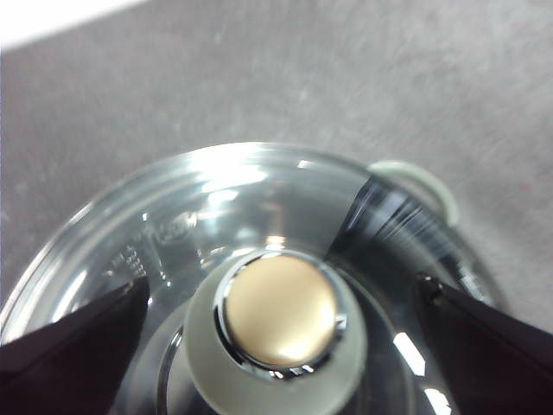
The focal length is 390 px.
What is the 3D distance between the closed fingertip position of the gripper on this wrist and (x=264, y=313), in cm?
1.4

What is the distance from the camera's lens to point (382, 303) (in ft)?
0.876

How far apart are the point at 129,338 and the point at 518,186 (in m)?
0.439

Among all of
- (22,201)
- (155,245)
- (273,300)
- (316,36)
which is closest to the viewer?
(273,300)

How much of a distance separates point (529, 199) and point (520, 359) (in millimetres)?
400

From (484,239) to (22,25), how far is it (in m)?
0.599

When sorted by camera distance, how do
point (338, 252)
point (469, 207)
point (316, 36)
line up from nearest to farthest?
point (338, 252), point (469, 207), point (316, 36)

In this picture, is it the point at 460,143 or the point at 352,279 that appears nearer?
the point at 352,279

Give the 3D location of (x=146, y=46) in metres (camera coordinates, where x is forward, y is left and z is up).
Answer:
(0.519, 0.179, 0.213)

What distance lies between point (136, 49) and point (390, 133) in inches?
13.41

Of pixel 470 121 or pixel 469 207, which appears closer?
pixel 469 207

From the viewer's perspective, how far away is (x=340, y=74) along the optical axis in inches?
20.14

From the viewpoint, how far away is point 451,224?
24.8 centimetres

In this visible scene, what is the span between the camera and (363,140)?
450mm

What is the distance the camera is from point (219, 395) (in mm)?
140

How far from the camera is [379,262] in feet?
0.832

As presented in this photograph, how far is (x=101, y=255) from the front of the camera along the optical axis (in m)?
0.207

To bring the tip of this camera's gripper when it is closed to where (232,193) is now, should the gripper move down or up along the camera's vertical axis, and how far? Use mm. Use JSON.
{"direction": "up", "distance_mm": 36}

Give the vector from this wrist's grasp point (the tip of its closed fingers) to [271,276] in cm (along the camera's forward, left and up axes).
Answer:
(1.5, 0.4, 0.1)

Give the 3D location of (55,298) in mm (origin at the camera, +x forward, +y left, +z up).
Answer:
(189, 109, -43)

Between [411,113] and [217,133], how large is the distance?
0.236m

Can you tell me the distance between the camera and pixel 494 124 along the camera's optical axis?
1.574 ft

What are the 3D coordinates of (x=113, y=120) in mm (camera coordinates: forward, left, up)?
(439, 188, 97)

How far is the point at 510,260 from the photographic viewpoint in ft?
1.240

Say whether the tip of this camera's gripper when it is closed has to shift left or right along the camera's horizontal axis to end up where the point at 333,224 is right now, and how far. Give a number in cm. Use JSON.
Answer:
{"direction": "right", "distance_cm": 3.3}

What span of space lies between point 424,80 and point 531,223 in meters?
0.224

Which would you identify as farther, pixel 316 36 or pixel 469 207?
pixel 316 36
